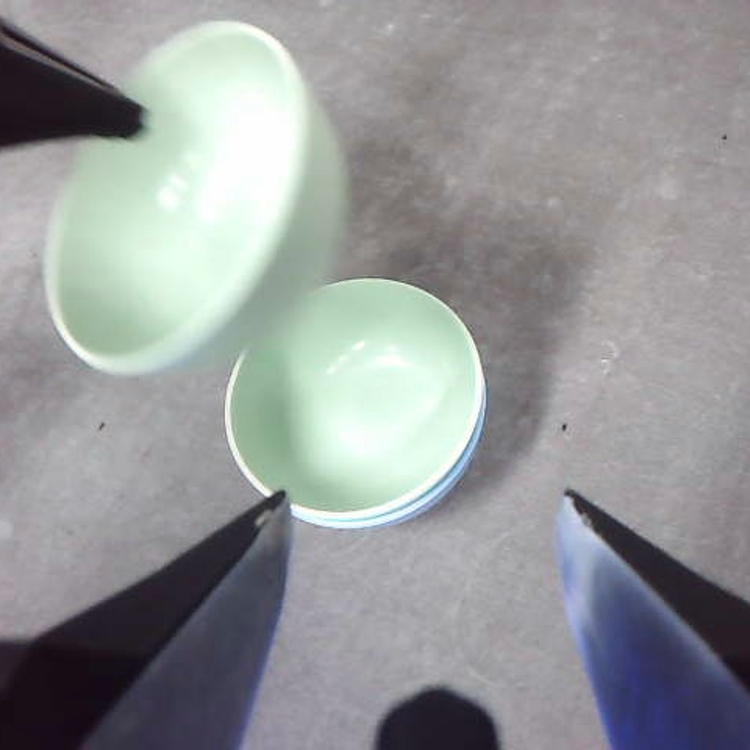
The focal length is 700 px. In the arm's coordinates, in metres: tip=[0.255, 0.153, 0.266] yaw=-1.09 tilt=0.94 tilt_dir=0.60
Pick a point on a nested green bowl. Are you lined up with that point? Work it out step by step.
Nested green bowl: pixel (355, 394)
Spot straight below the gripper: (503, 699)
Error right in the image ~ -0.081 m
Error up in the image ~ 0.167 m
Image right, in the arm's axes = (cos(yaw), sin(yaw)) = (cos(-1.09), sin(-1.09)) = (0.462, -0.887)
Image up, in the arm's axes = (-sin(yaw), cos(yaw)) = (0.887, 0.462)
Move = error right * image right + error up * image up = -0.081 * (0.462, -0.887) + 0.167 * (0.887, 0.462) = (0.111, 0.149) m
Target = tip + move = (0.255, 0.153) + (0.111, 0.149) = (0.366, 0.302) m
Distance to move = sqrt(0.111**2 + 0.149**2) = 0.186 m
Lined up (within 0.02 m)? 0.186 >= 0.02, so no
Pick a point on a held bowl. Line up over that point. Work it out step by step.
Held bowl: pixel (189, 205)
Spot straight below the gripper: (503, 699)
Error right in the image ~ -0.130 m
Error up in the image ~ 0.198 m
Image right, in the arm's axes = (cos(yaw), sin(yaw)) = (cos(-1.09), sin(-1.09)) = (0.462, -0.887)
Image up, in the arm's axes = (-sin(yaw), cos(yaw)) = (0.887, 0.462)
Move = error right * image right + error up * image up = -0.130 * (0.462, -0.887) + 0.198 * (0.887, 0.462) = (0.116, 0.207) m
Target = tip + move = (0.255, 0.153) + (0.116, 0.207) = (0.371, 0.360) m
Distance to move = sqrt(0.116**2 + 0.207**2) = 0.237 m
Lined up to begin with (within 0.02 m)? 0.237 >= 0.02, so no
